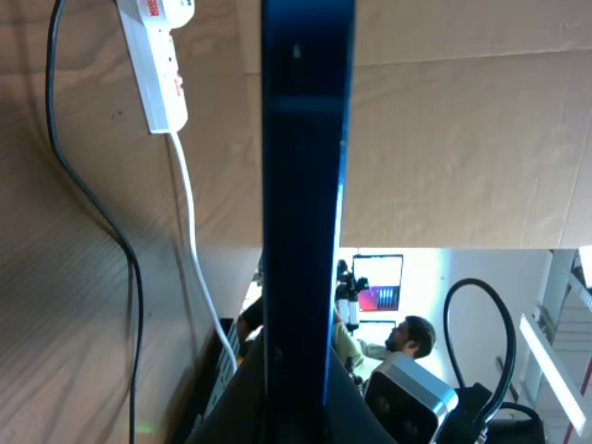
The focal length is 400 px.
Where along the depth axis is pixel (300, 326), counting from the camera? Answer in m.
0.063 m
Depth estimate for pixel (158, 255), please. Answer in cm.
43.9 cm
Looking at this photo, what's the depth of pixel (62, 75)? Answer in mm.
295 mm
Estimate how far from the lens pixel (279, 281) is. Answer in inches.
2.4 in
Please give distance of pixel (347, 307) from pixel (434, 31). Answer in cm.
198.5 cm
